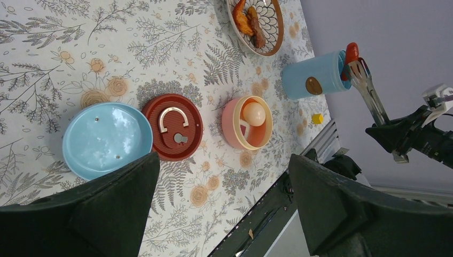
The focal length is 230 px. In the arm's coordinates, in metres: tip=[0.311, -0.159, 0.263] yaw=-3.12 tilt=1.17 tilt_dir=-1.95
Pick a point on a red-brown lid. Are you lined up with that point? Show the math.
Red-brown lid: at (167, 109)
Spot straight below the gripper: (109, 161)
Offset right in the picture ~ 0.080 m
Offset up in the picture ~ 0.086 m
Picture right, in the arm's axes = (cos(yaw), sin(yaw)) = (cos(-3.12), sin(-3.12)) = (-1.000, -0.022)
Picture up, in the arm's axes = (-sin(yaw), cos(yaw)) = (0.022, -1.000)
Move = offset right * picture right + offset up * picture up = 0.080 * (-1.000, -0.022) + 0.086 * (0.022, -1.000) = (-0.078, -0.088) m
New position = tip + move = (0.311, -0.159) + (-0.078, -0.088) = (0.233, -0.247) m
Distance to move = sqrt((-0.078)**2 + (-0.088)**2) = 0.118 m
Lined up (within 0.02 m)? 0.118 >= 0.02, so no
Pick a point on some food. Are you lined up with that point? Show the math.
Food: at (241, 21)
Spot straight below the gripper: (109, 161)
Offset right in the picture ~ 0.242 m
Offset up in the picture ~ 0.314 m
Picture right, in the arm's axes = (cos(yaw), sin(yaw)) = (cos(-3.12), sin(-3.12)) = (-1.000, -0.022)
Picture up, in the arm's axes = (-sin(yaw), cos(yaw)) = (0.022, -1.000)
Move = offset right * picture right + offset up * picture up = 0.242 * (-1.000, -0.022) + 0.314 * (0.022, -1.000) = (-0.235, -0.319) m
New position = tip + move = (0.311, -0.159) + (-0.235, -0.319) = (0.076, -0.478) m
Distance to move = sqrt((-0.235)**2 + (-0.319)**2) = 0.396 m
Lined up (within 0.02 m)? 0.396 >= 0.02, so no
